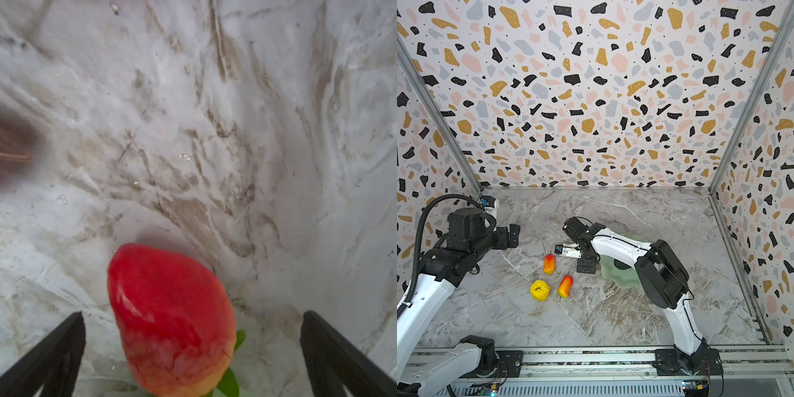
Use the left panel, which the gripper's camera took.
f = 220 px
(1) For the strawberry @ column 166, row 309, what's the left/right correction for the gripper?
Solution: left: 0.4 inches
